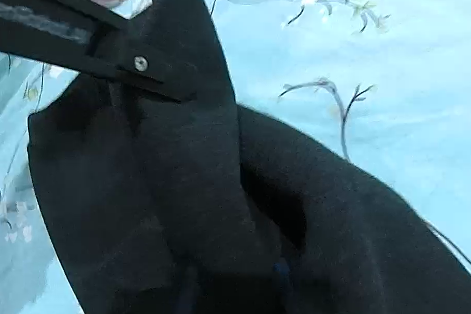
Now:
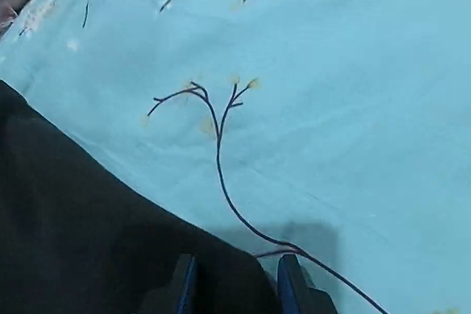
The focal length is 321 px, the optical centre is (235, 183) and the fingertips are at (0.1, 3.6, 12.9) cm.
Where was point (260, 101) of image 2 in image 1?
[375, 100]
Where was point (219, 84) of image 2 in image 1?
[345, 83]
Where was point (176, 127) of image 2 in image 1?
[306, 108]
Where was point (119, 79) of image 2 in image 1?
[250, 66]
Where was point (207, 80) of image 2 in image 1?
[335, 79]
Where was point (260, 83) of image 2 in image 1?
[376, 88]
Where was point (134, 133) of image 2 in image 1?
[265, 108]
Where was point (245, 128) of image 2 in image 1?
[365, 117]
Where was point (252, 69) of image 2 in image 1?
[368, 78]
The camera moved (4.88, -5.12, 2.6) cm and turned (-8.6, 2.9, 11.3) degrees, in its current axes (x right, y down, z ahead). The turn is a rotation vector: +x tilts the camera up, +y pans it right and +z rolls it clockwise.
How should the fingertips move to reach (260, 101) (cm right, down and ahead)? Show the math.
Same point in image 1: (375, 100)
Lens distortion: too large to triangulate
Estimated depth: about 13.6 cm
Right of the camera = (x - centre x) * depth / focal length = (260 - 235) * 13.6 / 321 = 1.1 cm
Down from the camera = (y - centre y) * depth / focal length = (101 - 183) * 13.6 / 321 = -3.5 cm
From the fingertips = (right, down, depth) - fingertips = (1.1, -3.5, 13.6) - (0.1, 3.6, 12.9) = (1.0, -7.1, 0.7) cm
If I closed now, would that point be between the fingertips? no
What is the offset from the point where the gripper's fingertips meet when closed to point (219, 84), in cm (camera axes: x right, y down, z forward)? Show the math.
Same point in image 1: (345, 83)
Lens distortion: too large to triangulate
Estimated depth: about 14.6 cm
Right of the camera: about -0.7 cm
Down from the camera: about -4.7 cm
From the fingertips = (right, down, depth) - fingertips = (-0.7, -4.7, 14.6) - (0.1, 3.6, 12.9) = (-0.8, -8.3, 1.7) cm
If I closed now, would that point be between the fingertips? no
